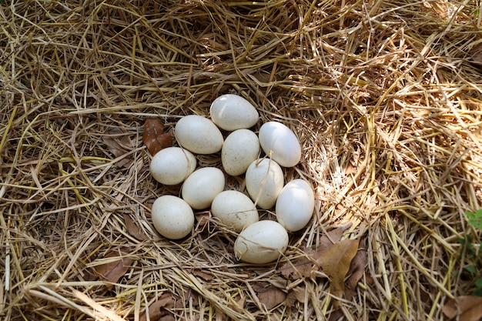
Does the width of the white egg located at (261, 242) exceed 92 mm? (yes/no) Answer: No.
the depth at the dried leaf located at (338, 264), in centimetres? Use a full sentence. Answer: The camera is separated from the dried leaf located at (338, 264) by 64.9 cm.
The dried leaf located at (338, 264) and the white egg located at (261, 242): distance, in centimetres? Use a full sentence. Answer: The estimated distance from the white egg located at (261, 242) to the dried leaf located at (338, 264) is 8.9 cm.
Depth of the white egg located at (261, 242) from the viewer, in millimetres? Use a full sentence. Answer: The camera sees the white egg located at (261, 242) at a depth of 680 mm.
